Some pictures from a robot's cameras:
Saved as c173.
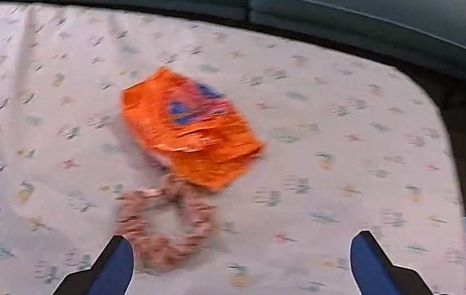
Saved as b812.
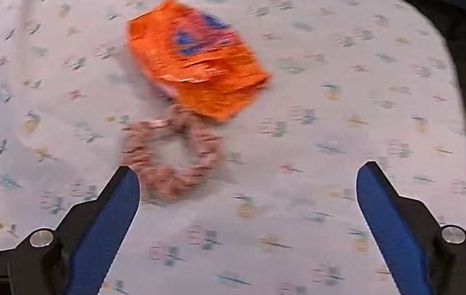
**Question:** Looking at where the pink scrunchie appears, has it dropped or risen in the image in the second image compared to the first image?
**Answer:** Risen.

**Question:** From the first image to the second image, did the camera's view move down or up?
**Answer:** Down.

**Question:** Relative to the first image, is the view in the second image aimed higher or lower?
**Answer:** Lower.

